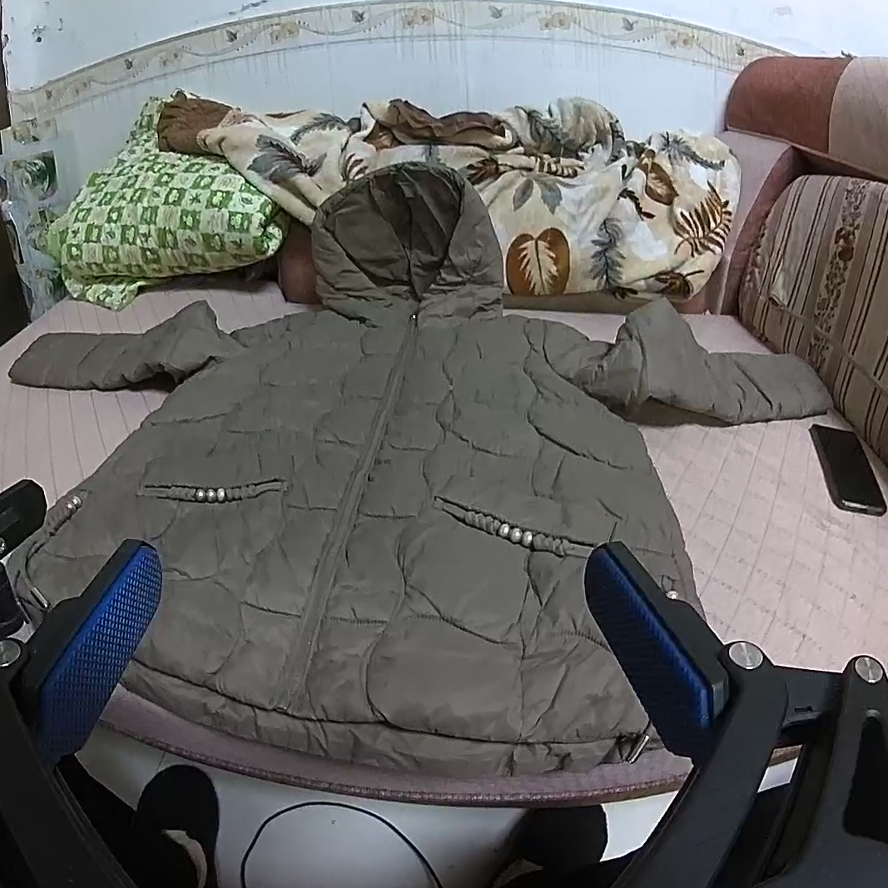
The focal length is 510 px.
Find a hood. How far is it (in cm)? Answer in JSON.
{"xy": [407, 240], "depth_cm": 76.0}
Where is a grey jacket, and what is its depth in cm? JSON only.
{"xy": [374, 491], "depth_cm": 40.7}
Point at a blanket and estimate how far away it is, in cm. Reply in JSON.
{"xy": [592, 210], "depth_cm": 76.4}
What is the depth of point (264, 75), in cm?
98.7
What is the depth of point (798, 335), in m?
0.595
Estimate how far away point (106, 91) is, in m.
1.029
